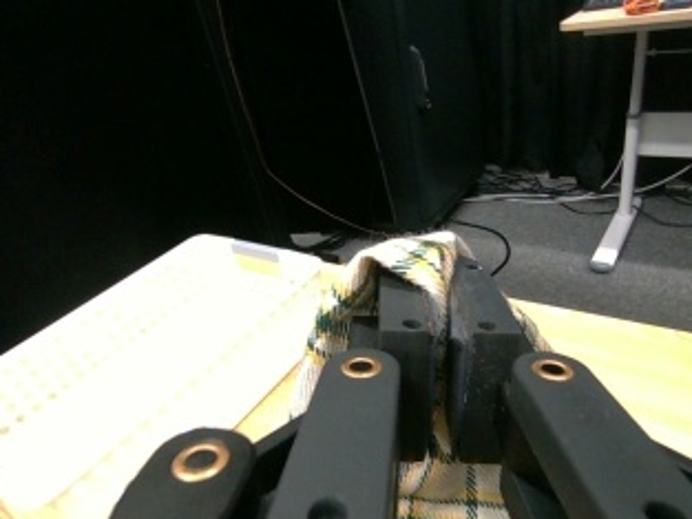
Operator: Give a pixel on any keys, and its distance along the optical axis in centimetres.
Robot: Not visible.
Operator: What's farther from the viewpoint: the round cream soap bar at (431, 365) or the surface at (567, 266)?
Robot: No round cream soap bar in this image.
Operator: Can you see the cloth? Reply YES or NO.
Robot: YES.
